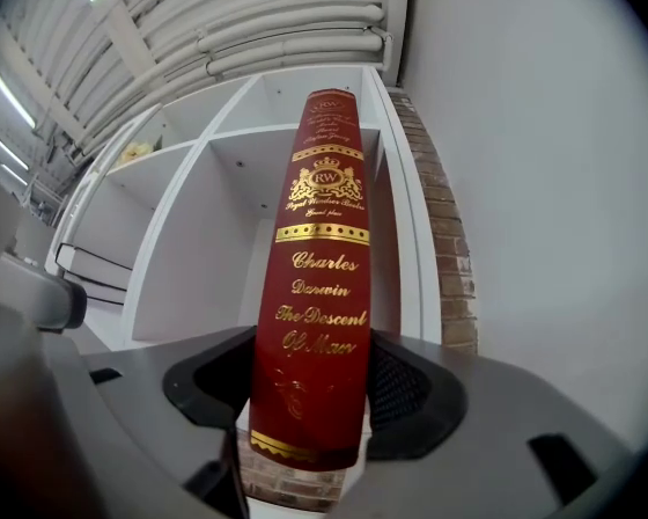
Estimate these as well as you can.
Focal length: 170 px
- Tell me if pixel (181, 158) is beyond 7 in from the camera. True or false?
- True.
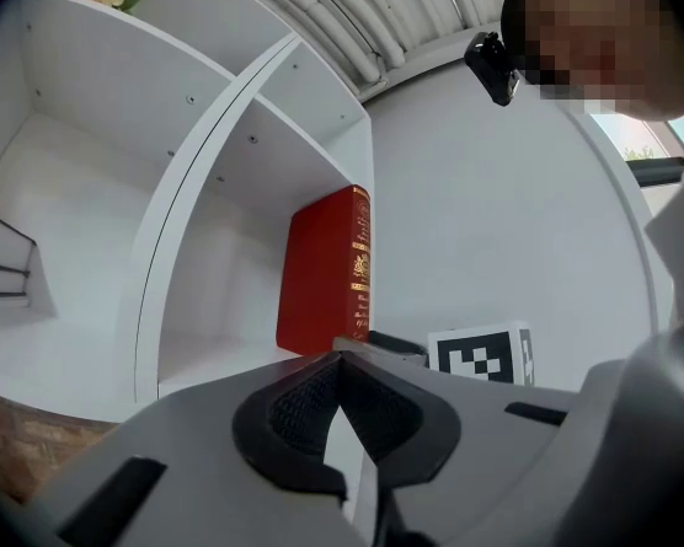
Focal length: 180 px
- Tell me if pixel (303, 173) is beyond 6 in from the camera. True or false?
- True.
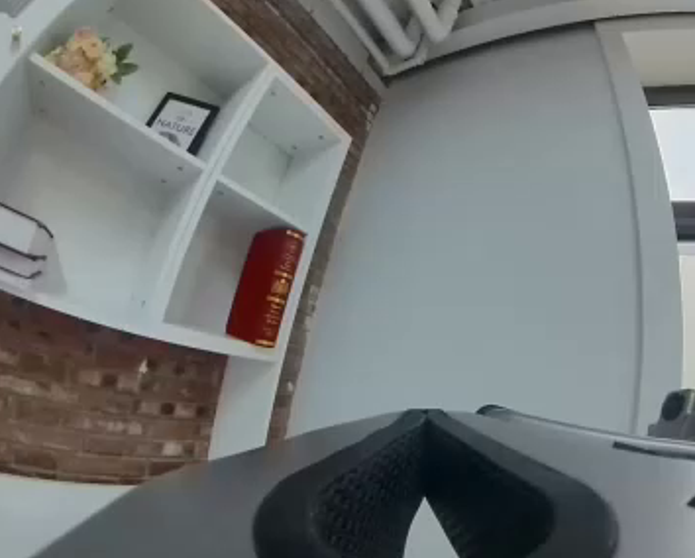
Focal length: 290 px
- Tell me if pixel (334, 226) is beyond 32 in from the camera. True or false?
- True.
